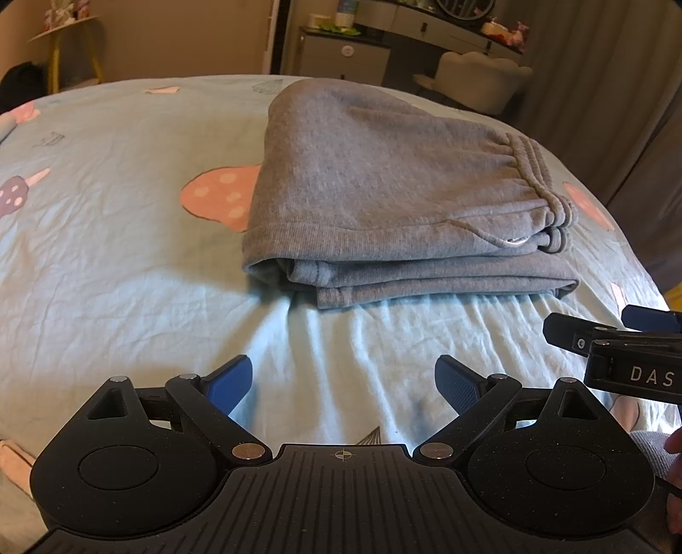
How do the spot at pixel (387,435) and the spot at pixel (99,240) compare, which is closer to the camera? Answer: the spot at pixel (387,435)
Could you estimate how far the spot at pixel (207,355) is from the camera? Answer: approx. 6.2in
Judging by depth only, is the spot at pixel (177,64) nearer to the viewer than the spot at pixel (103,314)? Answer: no
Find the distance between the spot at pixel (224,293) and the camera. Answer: approx. 7.3in
